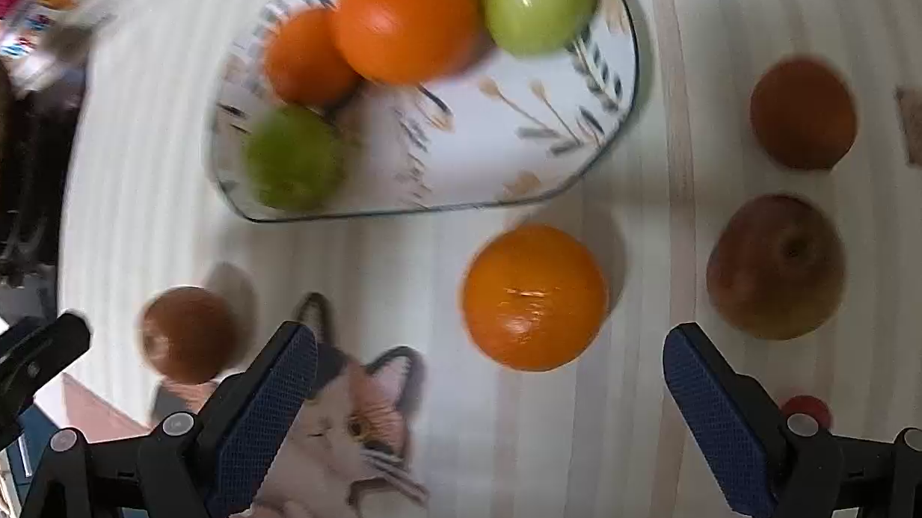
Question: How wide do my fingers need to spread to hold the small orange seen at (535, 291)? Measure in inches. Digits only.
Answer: 2.4

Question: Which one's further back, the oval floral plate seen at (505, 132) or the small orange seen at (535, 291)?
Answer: oval floral plate

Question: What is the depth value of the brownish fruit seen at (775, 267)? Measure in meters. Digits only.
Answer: 0.153

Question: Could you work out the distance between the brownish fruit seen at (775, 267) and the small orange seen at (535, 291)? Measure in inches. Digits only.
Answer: 3.8

